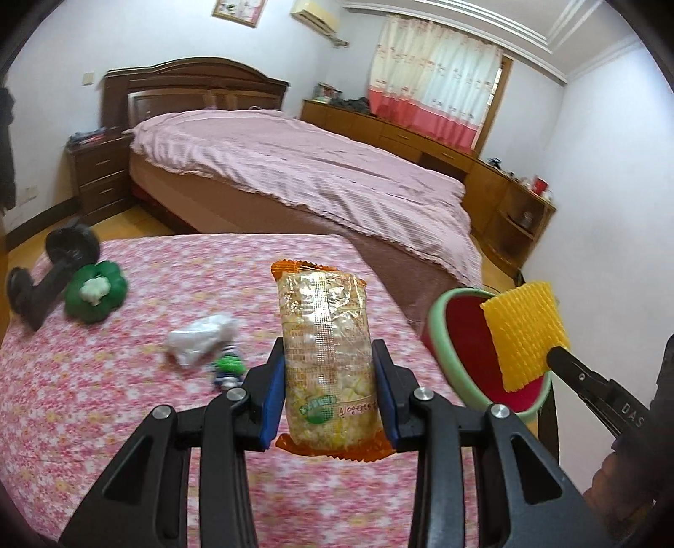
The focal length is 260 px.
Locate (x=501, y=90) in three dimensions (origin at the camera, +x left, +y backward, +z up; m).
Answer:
(-2.050, -2.019, 2.303)

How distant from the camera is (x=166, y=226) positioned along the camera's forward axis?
3.929 feet

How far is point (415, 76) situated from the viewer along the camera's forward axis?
2.361 m

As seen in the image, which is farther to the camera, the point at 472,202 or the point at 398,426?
the point at 472,202

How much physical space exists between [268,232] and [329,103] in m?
2.854

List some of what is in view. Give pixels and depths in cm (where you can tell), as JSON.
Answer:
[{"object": "flowered table", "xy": [105, 405]}, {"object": "bin", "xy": [442, 337], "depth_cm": 29.7}, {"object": "snack packet", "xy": [327, 356], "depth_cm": 10.2}]

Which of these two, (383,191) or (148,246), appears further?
(383,191)

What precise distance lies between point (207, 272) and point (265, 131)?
1.670m

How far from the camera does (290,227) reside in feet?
2.743

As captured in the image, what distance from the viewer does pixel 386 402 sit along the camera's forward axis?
8.3cm

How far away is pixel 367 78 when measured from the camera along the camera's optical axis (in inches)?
104.12

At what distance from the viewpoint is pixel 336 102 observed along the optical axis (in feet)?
9.092

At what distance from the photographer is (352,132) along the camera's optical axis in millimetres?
2812

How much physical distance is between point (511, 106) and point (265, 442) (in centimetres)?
363.1

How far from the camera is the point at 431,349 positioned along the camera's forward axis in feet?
1.037

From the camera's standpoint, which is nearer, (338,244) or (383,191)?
(338,244)

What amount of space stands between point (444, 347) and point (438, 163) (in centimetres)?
289.1

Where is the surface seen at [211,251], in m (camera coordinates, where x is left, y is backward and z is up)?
(0.176, -0.341, 0.039)
